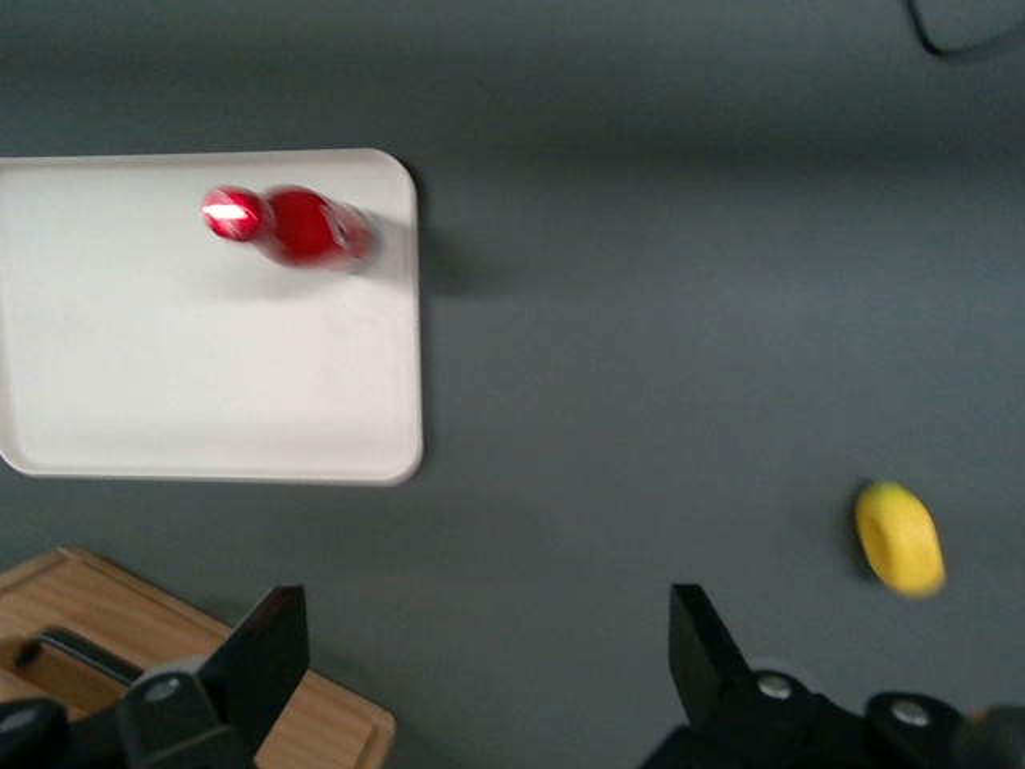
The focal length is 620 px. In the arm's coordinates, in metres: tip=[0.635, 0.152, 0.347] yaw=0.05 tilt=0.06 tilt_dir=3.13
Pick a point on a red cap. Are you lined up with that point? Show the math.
Red cap: pixel (236, 212)
Where the gripper would land: (534, 396)
Error right in the picture ≈ -0.160 m
Error up in the picture ≈ 0.128 m
Picture right, in the arm's axes = (cos(yaw), sin(yaw)) = (cos(0.05), sin(0.05)) = (0.999, 0.050)
Picture up, in the arm's axes = (-sin(yaw), cos(yaw)) = (-0.050, 0.999)
Move = error right * picture right + error up * picture up = -0.160 * (0.999, 0.050) + 0.128 * (-0.050, 0.999) = (-0.166, 0.120) m
Goal = tip + move = (0.635, 0.152) + (-0.166, 0.120) = (0.469, 0.272) m
Length of the move = sqrt((-0.166)^2 + 0.120^2) = 0.205 m
Lined up (within 0.02 m)? 0.205 >= 0.02, so no
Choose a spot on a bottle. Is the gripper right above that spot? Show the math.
Bottle: pixel (297, 228)
Where the gripper would land: (534, 396)
Error right in the picture ≈ -0.139 m
Error up in the picture ≈ 0.123 m
Picture right, in the arm's axes = (cos(yaw), sin(yaw)) = (cos(0.05), sin(0.05)) = (0.999, 0.050)
Picture up, in the arm's axes = (-sin(yaw), cos(yaw)) = (-0.050, 0.999)
Move = error right * picture right + error up * picture up = -0.139 * (0.999, 0.050) + 0.123 * (-0.050, 0.999) = (-0.145, 0.116) m
Goal = tip + move = (0.635, 0.152) + (-0.145, 0.116) = (0.490, 0.268) m
Length of the move = sqrt((-0.145)^2 + 0.116^2) = 0.186 m
Lined up (within 0.02 m)? 0.186 >= 0.02, so no
